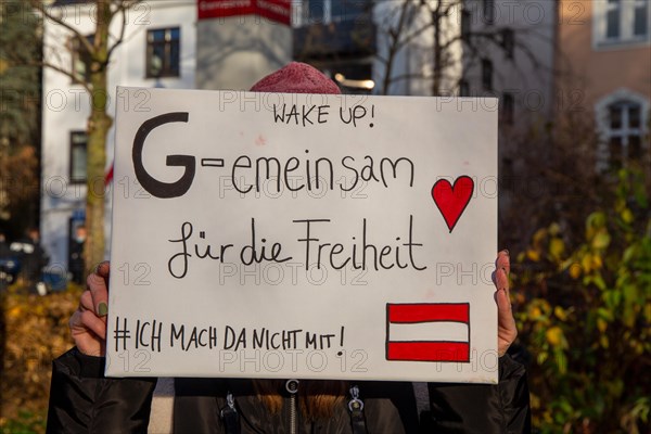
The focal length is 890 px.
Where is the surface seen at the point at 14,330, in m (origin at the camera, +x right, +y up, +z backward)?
(-2.24, -0.82, -6.41)

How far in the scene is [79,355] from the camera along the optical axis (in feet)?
6.74

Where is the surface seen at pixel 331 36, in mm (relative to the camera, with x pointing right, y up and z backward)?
(152, 4604, -22609)

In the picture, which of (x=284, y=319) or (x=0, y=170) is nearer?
(x=284, y=319)

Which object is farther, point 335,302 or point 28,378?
point 28,378

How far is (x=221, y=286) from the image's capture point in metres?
2.02

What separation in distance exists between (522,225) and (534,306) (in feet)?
22.7

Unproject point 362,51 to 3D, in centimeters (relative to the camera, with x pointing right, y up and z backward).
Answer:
(95, 421, -2258)

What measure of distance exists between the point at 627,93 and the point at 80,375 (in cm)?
2343

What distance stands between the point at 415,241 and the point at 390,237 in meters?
0.06

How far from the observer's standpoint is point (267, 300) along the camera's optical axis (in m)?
2.01

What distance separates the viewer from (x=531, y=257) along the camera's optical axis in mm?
4523

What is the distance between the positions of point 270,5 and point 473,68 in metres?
15.4

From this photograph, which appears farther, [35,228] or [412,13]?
[35,228]

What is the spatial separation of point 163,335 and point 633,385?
300 cm

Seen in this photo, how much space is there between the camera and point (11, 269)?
15562 millimetres

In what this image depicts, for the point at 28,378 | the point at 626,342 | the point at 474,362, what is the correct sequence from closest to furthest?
the point at 474,362
the point at 626,342
the point at 28,378

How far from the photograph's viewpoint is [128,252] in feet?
6.54

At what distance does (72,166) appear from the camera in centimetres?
2694

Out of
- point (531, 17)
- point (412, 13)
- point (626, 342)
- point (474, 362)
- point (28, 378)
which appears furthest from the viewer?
point (531, 17)

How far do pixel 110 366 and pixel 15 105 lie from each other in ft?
88.6

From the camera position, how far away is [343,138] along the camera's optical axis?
2043 millimetres

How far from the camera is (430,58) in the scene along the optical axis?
1928 cm
